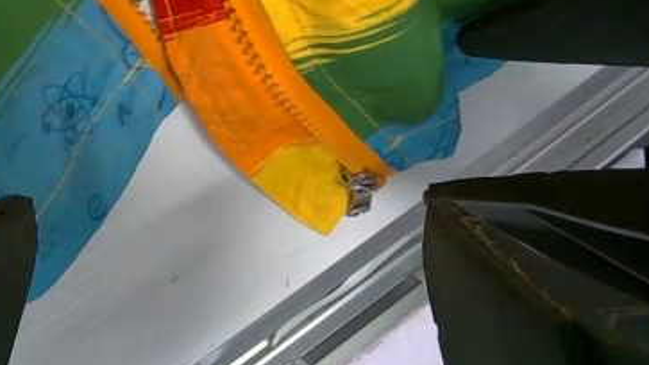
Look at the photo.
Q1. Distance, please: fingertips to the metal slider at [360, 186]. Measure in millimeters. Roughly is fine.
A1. Approx. 109 mm

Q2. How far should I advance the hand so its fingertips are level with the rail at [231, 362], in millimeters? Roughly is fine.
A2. Approx. 17 mm

